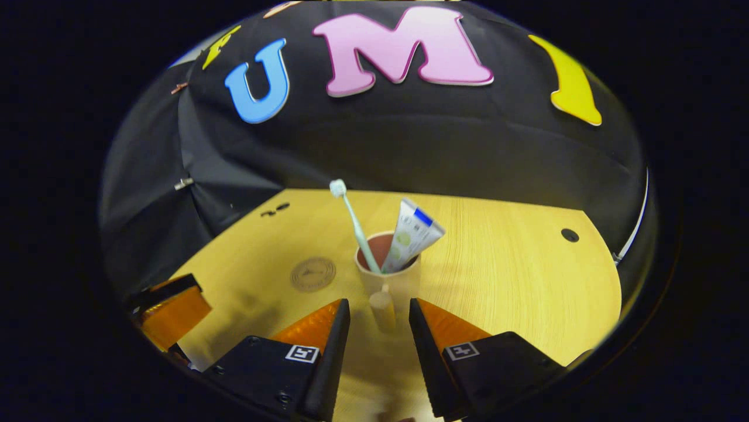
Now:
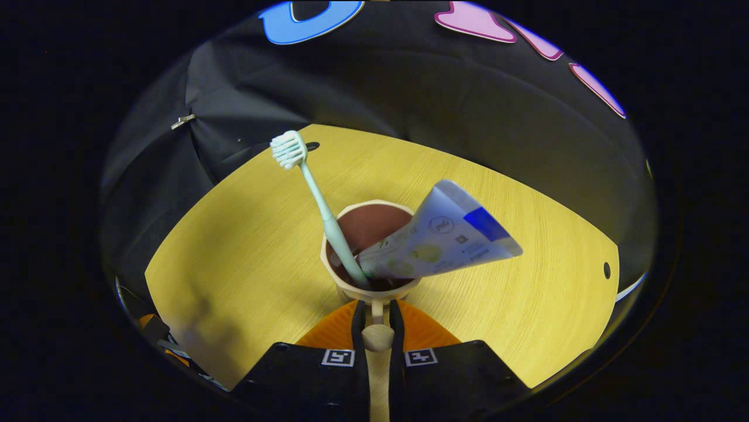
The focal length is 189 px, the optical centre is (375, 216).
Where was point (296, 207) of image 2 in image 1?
[271, 242]
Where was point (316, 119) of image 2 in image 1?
[288, 185]
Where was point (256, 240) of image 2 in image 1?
[244, 263]
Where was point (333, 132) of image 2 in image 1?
[299, 193]
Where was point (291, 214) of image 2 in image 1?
[268, 246]
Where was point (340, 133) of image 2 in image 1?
[304, 193]
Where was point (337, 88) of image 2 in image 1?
[294, 159]
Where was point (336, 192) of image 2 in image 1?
[297, 231]
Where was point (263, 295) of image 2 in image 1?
[245, 292]
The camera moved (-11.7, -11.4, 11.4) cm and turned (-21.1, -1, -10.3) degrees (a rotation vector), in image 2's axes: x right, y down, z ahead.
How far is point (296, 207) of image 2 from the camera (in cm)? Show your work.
Same point in image 1: (271, 242)
Lens distortion: too large to triangulate
Depth ~ 31.4 cm
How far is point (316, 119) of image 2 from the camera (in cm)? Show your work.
Same point in image 1: (288, 185)
Lens distortion: too large to triangulate
Depth ~ 50.3 cm
